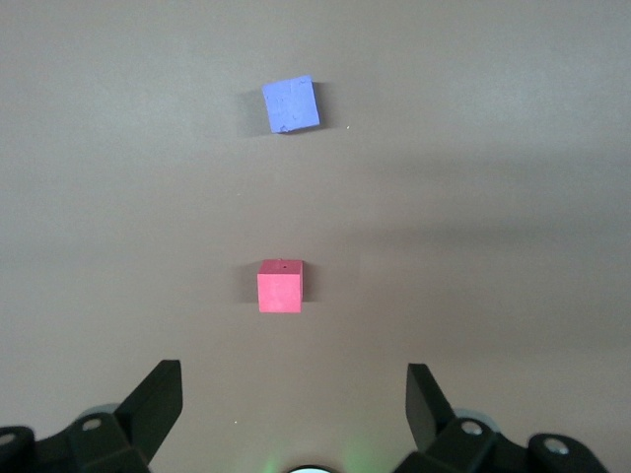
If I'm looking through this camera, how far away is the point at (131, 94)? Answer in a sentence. Along the camera's viewing axis, the point at (131, 94) is 52.1cm out.
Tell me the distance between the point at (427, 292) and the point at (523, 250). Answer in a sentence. The segment joining the point at (427, 292) and the point at (523, 250) has a length of 15.7cm.
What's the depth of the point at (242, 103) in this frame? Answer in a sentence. The depth at the point at (242, 103) is 52.5cm.
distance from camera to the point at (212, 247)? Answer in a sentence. From the viewpoint of this photo, the point at (212, 247) is 58.2cm away.
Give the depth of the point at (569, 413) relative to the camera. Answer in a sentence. Along the camera's viewing axis, the point at (569, 413) is 66.3cm out.
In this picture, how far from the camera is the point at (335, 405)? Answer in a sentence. From the viewpoint of this photo, the point at (335, 405) is 66.0cm away.
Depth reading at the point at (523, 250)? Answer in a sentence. Relative to the camera, the point at (523, 250) sits at a depth of 58.2cm.
